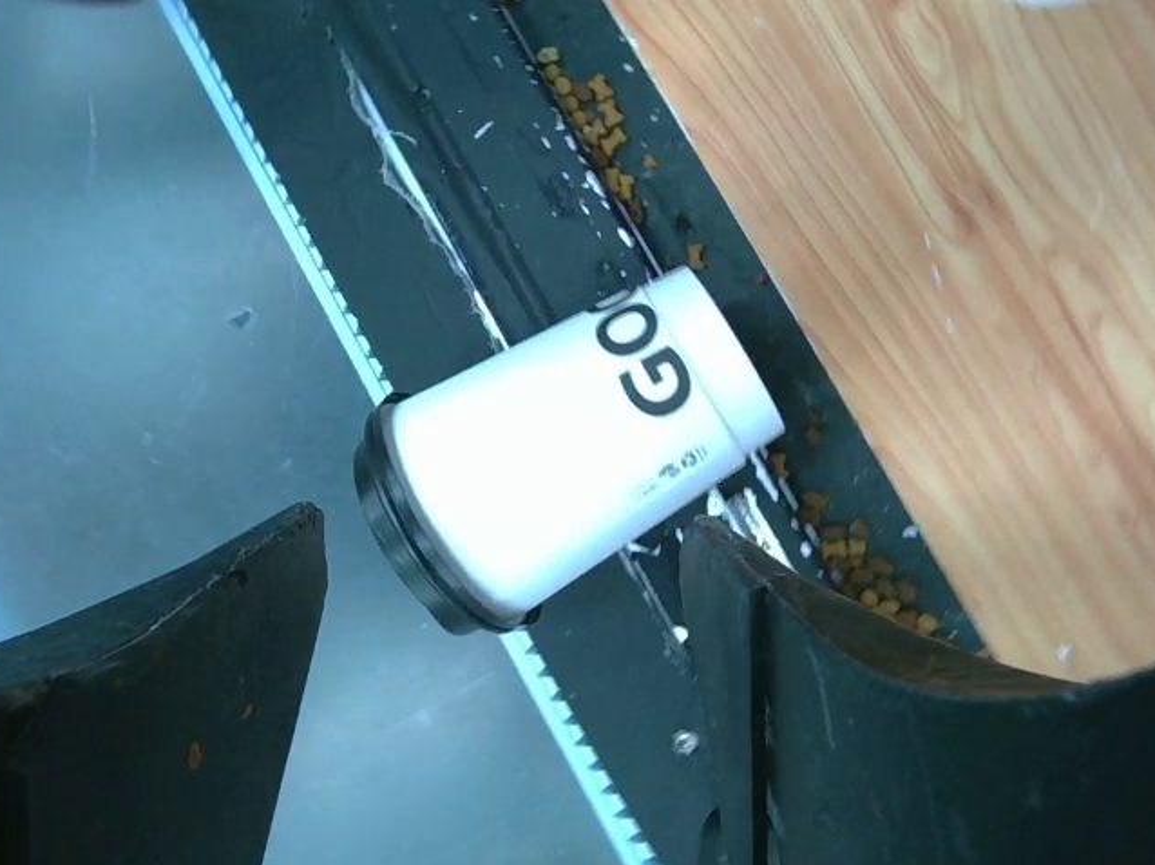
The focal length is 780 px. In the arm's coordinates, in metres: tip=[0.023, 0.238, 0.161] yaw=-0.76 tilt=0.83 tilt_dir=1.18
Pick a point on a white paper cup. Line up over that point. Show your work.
White paper cup: at (525, 465)
Where the gripper would land: (618, 460)
Gap right in the image ~ -0.025 m
Gap up in the image ~ -0.001 m
Image right, in the arm's axes = (cos(yaw), sin(yaw)) = (cos(-0.76), sin(-0.76)) = (0.725, -0.689)
Image up, in the arm's axes = (-sin(yaw), cos(yaw)) = (0.689, 0.725)
Move = gap right * image right + gap up * image up = -0.025 * (0.725, -0.689) + (-0.001) * (0.689, 0.725) = (-0.019, 0.017) m
New position = tip + move = (0.023, 0.238) + (-0.019, 0.017) = (0.004, 0.255) m
Distance to move = sqrt((-0.019)**2 + 0.017**2) = 0.025 m
Lined up to begin with (within 0.02 m)? 0.025 >= 0.02, so no
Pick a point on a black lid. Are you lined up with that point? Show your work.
Black lid: at (429, 578)
Where the gripper would land: (618, 460)
Gap right in the image ~ -0.050 m
Gap up in the image ~ -0.033 m
Image right, in the arm's axes = (cos(yaw), sin(yaw)) = (cos(-0.76), sin(-0.76)) = (0.725, -0.689)
Image up, in the arm's axes = (-sin(yaw), cos(yaw)) = (0.689, 0.725)
Move = gap right * image right + gap up * image up = -0.050 * (0.725, -0.689) + (-0.033) * (0.689, 0.725) = (-0.059, 0.011) m
New position = tip + move = (0.023, 0.238) + (-0.059, 0.011) = (-0.036, 0.249) m
Distance to move = sqrt((-0.059)**2 + 0.011**2) = 0.060 m
Lined up (within 0.02 m)? 0.060 >= 0.02, so no
